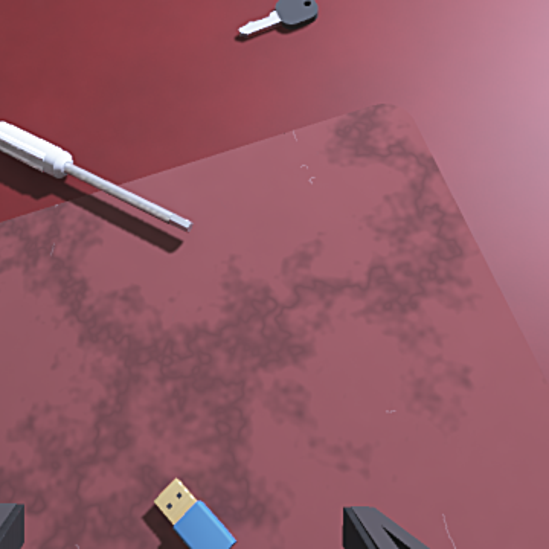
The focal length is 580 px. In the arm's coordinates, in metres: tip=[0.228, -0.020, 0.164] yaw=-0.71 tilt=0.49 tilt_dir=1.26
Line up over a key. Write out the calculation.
Key: pixel (285, 17)
Going straight down, the gripper lands at: (248, 523)
Gap right in the image ≈ 0.026 m
Gap up in the image ≈ 0.245 m
Image right, in the arm's axes = (cos(yaw), sin(yaw)) = (cos(-0.71), sin(-0.71)) = (0.758, -0.652)
Image up, in the arm's axes = (-sin(yaw), cos(yaw)) = (0.652, 0.758)
Move = gap right × image right + gap up × image up = 0.026 × (0.758, -0.652) + 0.245 × (0.652, 0.758) = (0.179, 0.169) m
Goal = tip + move = (0.228, -0.020) + (0.179, 0.169) = (0.407, 0.149) m
Distance to move = √(0.179² + 0.169²) = 0.246 m
Already lined up (within 0.02 m)? 0.246 ≥ 0.02, so no
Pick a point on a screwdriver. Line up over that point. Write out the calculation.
Screwdriver: pixel (64, 166)
Going straight down, the gripper lands at: (248, 523)
Gap right in the image ≈ -0.086 m
Gap up in the image ≈ 0.161 m
Image right, in the arm's axes = (cos(yaw), sin(yaw)) = (cos(-0.71), sin(-0.71)) = (0.758, -0.652)
Image up, in the arm's axes = (-sin(yaw), cos(yaw)) = (0.652, 0.758)
Move = gap right × image right + gap up × image up = -0.086 × (0.758, -0.652) + 0.161 × (0.652, 0.758) = (0.040, 0.178) m
Goal = tip + move = (0.228, -0.020) + (0.040, 0.178) = (0.268, 0.158) m
Distance to move = √(0.040² + 0.178²) = 0.182 m
Already lined up (within 0.02 m)? 0.182 ≥ 0.02, so no
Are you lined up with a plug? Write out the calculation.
Plug: pixel (192, 519)
Going straight down, the gripper lands at: (248, 523)
Gap right in the image ≈ -0.020 m
Gap up in the image ≈ 0.001 m
Image right, in the arm's axes = (cos(yaw), sin(yaw)) = (cos(-0.71), sin(-0.71)) = (0.758, -0.652)
Image up, in the arm's axes = (-sin(yaw), cos(yaw)) = (0.652, 0.758)
Move = gap right × image right + gap up × image up = -0.020 × (0.758, -0.652) + 0.001 × (0.652, 0.758) = (-0.015, 0.014) m
Goal = tip + move = (0.228, -0.020) + (-0.015, 0.014) = (0.213, -0.006) m
Distance to move = √((-0.015)² + 0.014²) = 0.021 m
Lined up (within 0.02 m)? 0.021 ≥ 0.02, so no
